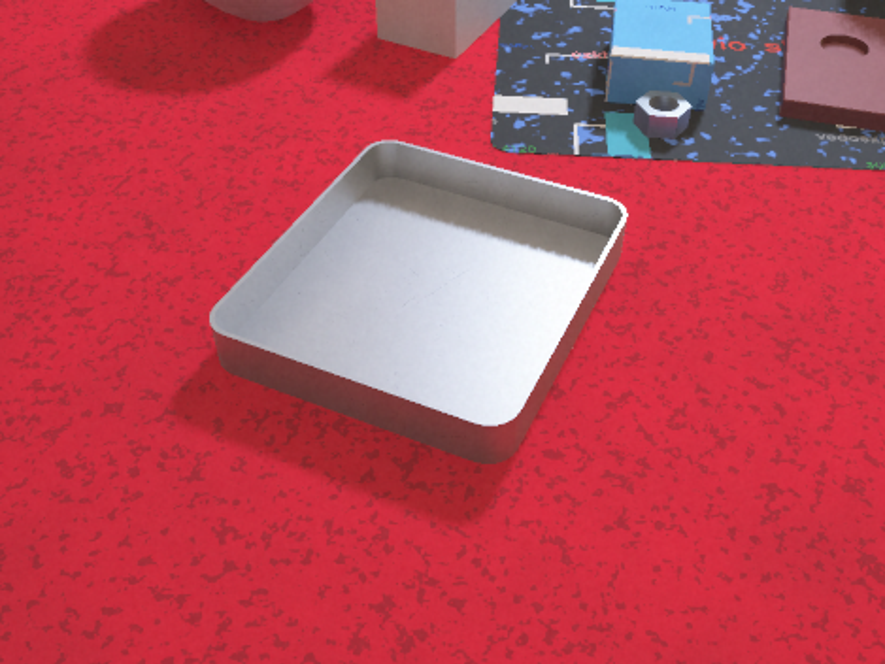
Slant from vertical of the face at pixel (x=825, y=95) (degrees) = 89
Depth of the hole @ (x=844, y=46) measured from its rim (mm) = 5
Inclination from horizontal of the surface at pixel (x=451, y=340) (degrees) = 0
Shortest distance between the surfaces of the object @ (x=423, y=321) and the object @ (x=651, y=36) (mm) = 114
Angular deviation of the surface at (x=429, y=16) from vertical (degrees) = 0
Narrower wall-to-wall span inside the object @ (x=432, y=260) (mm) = 128
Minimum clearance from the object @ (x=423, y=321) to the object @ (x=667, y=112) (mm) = 90
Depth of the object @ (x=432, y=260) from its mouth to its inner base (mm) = 20
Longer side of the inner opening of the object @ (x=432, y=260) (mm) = 146
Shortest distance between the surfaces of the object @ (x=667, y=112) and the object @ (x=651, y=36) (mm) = 6
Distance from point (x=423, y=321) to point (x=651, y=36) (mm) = 238
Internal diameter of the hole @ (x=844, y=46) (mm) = 29
